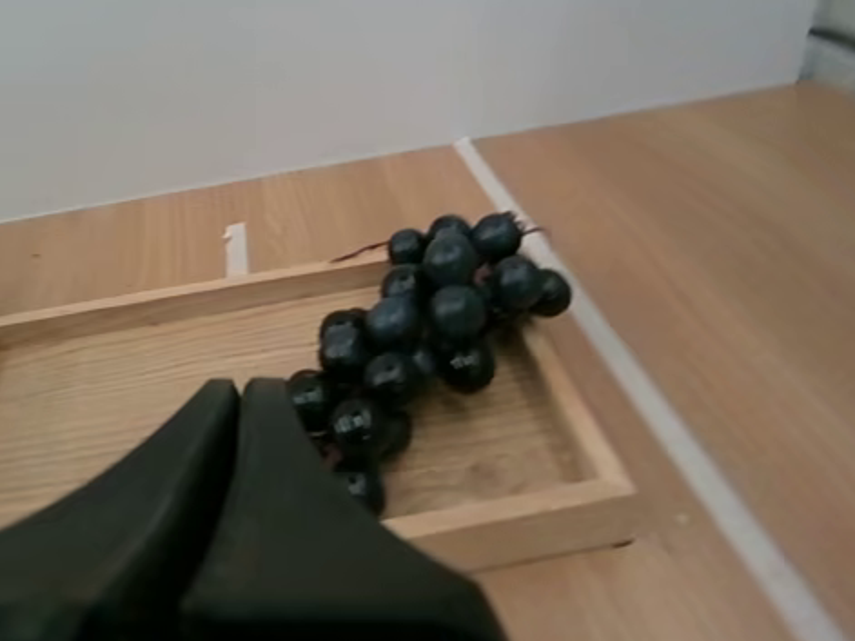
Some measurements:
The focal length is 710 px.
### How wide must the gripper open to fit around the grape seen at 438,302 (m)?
0.020m

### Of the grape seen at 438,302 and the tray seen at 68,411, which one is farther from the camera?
The tray

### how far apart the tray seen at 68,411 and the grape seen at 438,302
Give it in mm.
172mm

